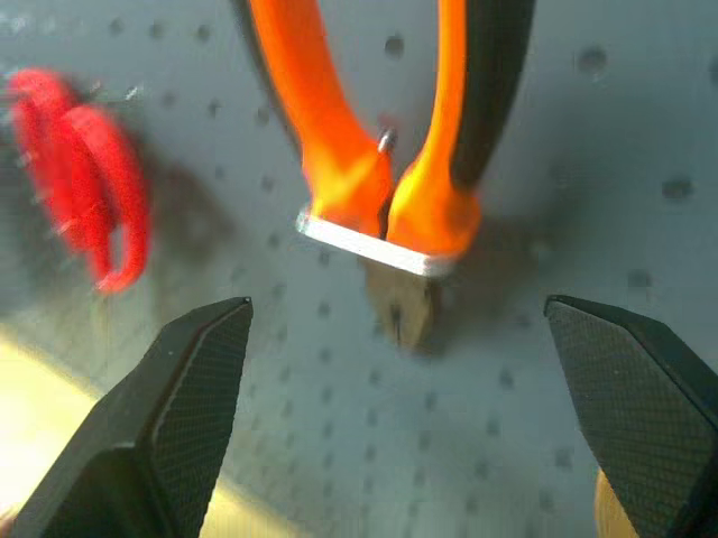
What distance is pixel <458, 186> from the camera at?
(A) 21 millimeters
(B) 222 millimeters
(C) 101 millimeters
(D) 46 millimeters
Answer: (C)
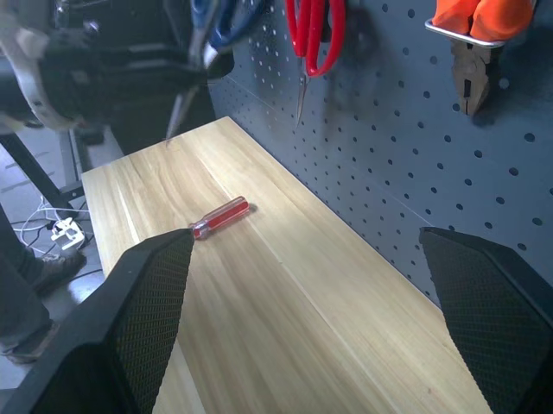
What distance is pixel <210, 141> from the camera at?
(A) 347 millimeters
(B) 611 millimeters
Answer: (B)
